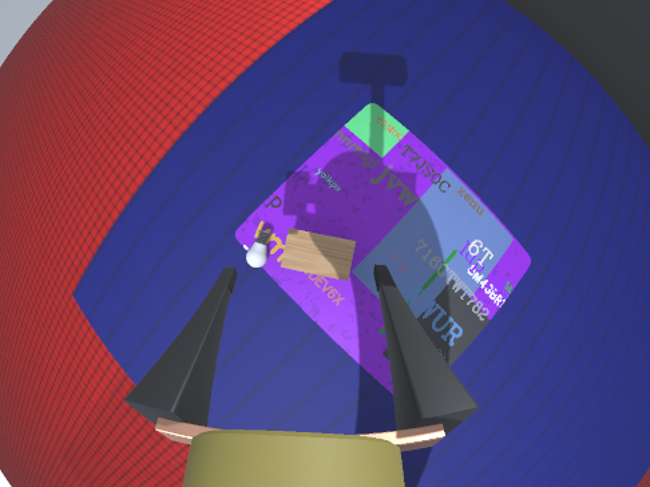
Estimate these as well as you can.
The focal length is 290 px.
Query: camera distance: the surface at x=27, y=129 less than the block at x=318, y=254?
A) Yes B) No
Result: B
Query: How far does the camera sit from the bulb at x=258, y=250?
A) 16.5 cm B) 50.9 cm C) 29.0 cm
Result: C
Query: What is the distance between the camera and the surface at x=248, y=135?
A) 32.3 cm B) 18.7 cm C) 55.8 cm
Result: A
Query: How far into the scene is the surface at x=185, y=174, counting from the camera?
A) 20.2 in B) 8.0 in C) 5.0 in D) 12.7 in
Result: D
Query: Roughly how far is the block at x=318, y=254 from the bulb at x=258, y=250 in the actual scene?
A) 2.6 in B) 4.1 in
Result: A
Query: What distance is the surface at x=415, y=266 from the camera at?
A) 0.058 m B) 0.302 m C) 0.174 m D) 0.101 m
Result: B
